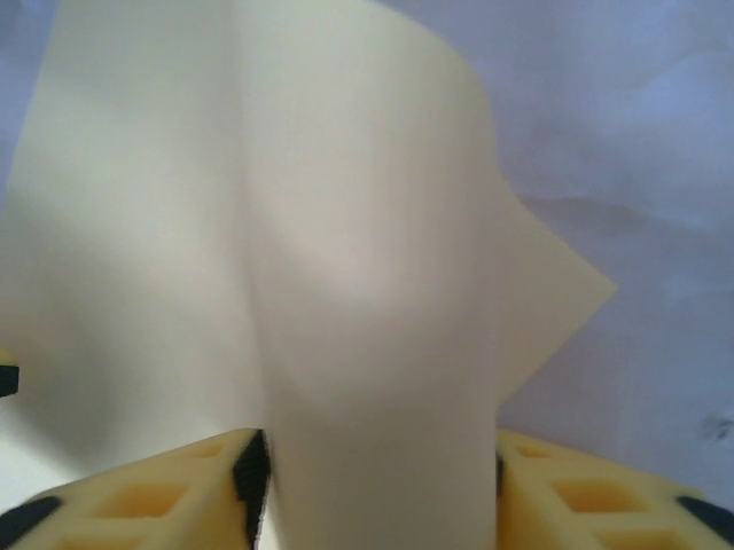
Operator: i need the depth for the sheet at pixel (345, 229)
A. 0.08 m B. 0.03 m C. 0.05 m
Robot: A
Operator: What's the distance from my viewpoint to pixel (56, 33)?
A. 0.04 m B. 0.07 m C. 0.02 m D. 0.11 m
Robot: D
Operator: If I'm looking through this camera, how far away is pixel (622, 213)?
A. 0.28 m B. 0.04 m C. 0.15 m D. 0.08 m
Robot: D
Operator: From the camera's point of view, is pixel (252, 23) or pixel (67, 292) farther away?
A. pixel (67, 292) B. pixel (252, 23)
Robot: A
Operator: Please report the distance between the lens and pixel (329, 435).
A. 0.12 m B. 0.08 m C. 0.05 m
Robot: B
Operator: Say the depth of pixel (554, 352).
A. 0.06 m B. 0.09 m C. 0.04 m D. 0.03 m
Robot: B
